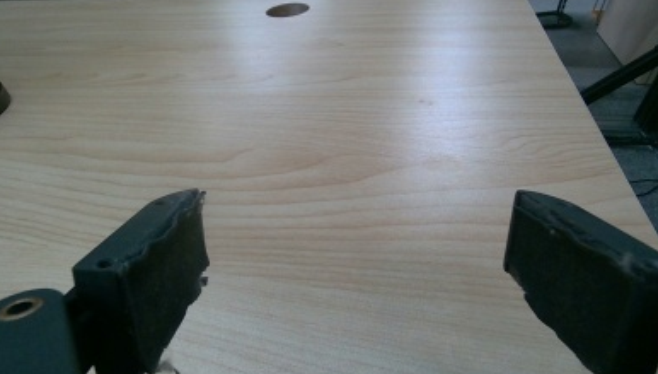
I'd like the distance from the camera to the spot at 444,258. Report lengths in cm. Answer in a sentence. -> It's 15.5 cm away.
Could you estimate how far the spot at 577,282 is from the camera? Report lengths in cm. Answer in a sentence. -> I'd say 7.2 cm.
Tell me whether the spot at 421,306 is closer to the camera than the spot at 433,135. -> Yes.
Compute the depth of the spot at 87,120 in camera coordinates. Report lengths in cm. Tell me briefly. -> Around 26.7 cm.
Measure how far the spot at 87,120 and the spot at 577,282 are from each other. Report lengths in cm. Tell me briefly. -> Just about 30.4 cm.
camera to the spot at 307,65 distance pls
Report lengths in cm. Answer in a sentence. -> It's about 30.0 cm away.
